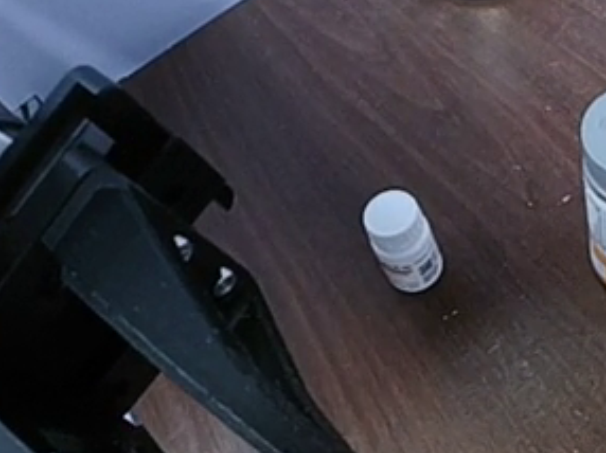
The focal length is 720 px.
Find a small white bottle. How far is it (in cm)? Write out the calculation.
Position in the image: (397, 229)
Endpoints: (374, 253), (430, 229)
Span in the image = √((430 − 374)² + (253 − 229)²) = 61 px
Real span ≈ 3.2 cm
Distance = focal length × real span ÷ span in the image = 720 × 3.2 ÷ 61 = 37.8 cm
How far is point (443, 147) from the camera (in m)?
0.451
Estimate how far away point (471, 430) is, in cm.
33.2
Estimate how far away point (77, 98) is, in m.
0.153
